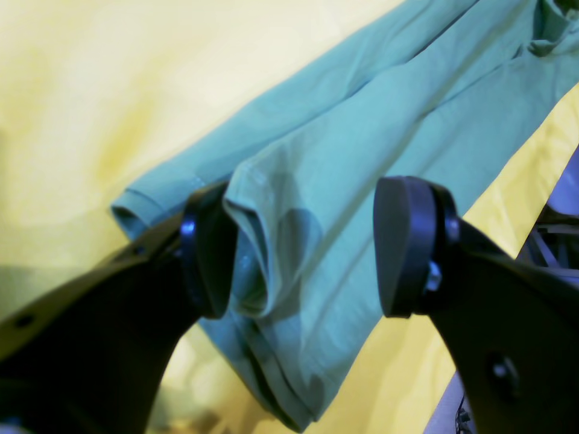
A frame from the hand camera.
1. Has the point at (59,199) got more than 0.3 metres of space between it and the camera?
no
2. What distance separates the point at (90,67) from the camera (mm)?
138 millimetres
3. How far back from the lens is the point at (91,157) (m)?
0.136 metres
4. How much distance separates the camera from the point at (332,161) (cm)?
15.9 centimetres
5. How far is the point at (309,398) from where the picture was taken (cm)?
16.1 centimetres
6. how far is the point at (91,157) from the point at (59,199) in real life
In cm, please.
2.0 centimetres
